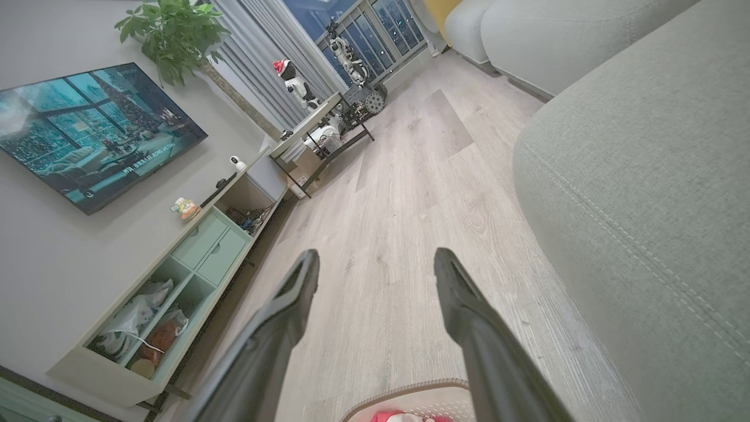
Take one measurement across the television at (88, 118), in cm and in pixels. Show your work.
Physical size ≈ 80.7 cm
Endpoints: (60, 77), (133, 185)
Size in the image = sqrt((133 - 60)^2 + (185 - 77)^2) = 130 px
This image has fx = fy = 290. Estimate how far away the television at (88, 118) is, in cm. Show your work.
Depth = focal length * physical size / size in the image = 290 * 80.7 / 130 = 180.0 cm
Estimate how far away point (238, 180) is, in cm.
216.6
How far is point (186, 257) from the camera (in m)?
1.52
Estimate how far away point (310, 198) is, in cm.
233.0
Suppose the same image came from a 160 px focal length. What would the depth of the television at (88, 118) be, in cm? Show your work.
Depth = focal length * physical size / size in the image = 160 * 80.7 / 130 = 99.3 cm
